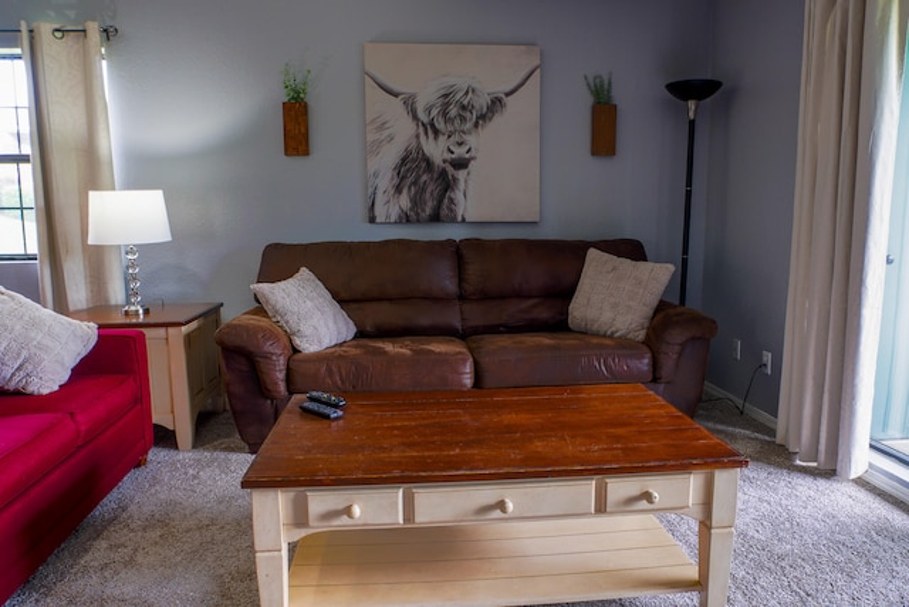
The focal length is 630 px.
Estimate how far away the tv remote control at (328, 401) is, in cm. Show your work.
Edge pixels: (306, 393), (346, 404)
Real size across the line of sight ≈ 12.8 cm
Size in pixels = √((346 - 306)² + (404 - 393)²) = 41 px
Depth = focal length · real size / size in pixels = 630 · 12.8 / 41 = 196.7 cm
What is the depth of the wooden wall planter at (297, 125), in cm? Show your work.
Edge pixels: (294, 101), (296, 157)
Real size across the line of sight ≈ 30.1 cm
Size in pixels = √((296 - 294)² + (157 - 101)²) = 56 px
Depth = focal length · real size / size in pixels = 630 · 30.1 / 56 = 338.6 cm
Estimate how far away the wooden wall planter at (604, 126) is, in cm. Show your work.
Edge pixels: (604, 103), (603, 157)
Real size across the line of sight ≈ 30.7 cm
Size in pixels = √((604 - 603)² + (157 - 103)²) = 54 px
Depth = focal length · real size / size in pixels = 630 · 30.7 / 54 = 358.2 cm
